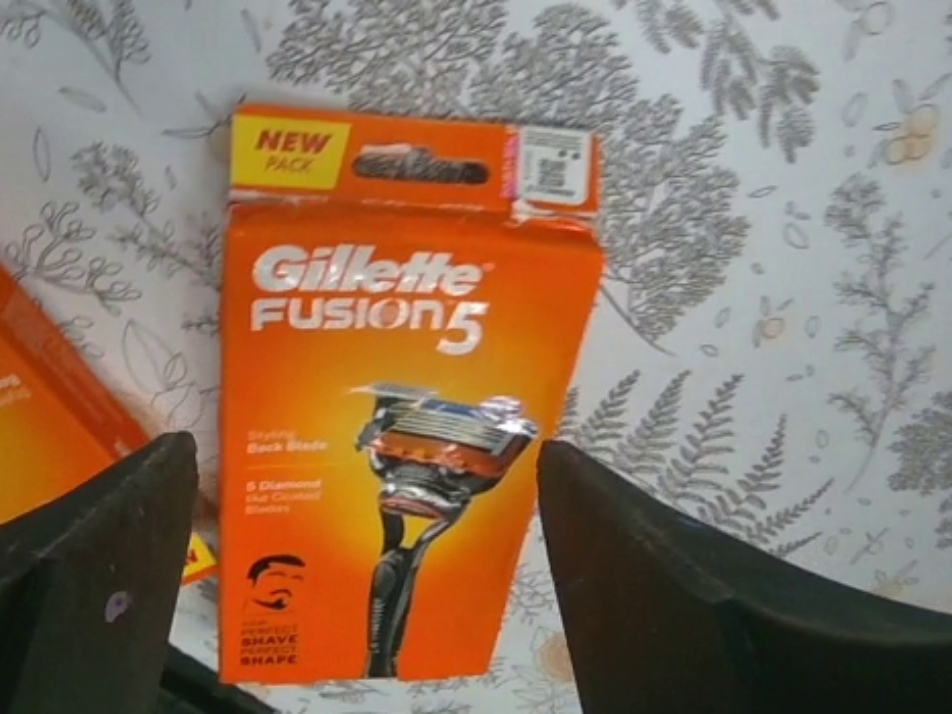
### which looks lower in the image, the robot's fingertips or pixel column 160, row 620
Pixel column 160, row 620

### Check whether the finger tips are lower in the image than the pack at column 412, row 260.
Yes

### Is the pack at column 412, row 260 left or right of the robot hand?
Right

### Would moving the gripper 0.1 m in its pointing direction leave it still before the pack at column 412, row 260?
No

